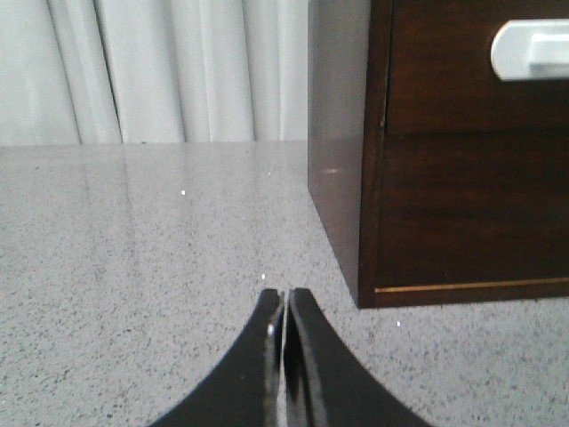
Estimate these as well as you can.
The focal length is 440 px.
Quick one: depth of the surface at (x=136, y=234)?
The depth is 41.4 cm.

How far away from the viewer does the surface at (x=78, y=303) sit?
30.9 cm or so.

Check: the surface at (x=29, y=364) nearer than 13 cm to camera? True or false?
false

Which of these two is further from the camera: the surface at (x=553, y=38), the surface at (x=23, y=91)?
I'd go with the surface at (x=23, y=91).

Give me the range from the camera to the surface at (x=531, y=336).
Maybe 26.6 cm.

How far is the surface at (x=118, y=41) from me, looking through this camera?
Estimated at 69.2 cm.

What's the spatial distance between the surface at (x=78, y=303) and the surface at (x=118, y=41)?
It comes to 51.1 cm.

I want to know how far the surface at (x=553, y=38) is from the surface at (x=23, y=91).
Somewhere around 74.6 cm.

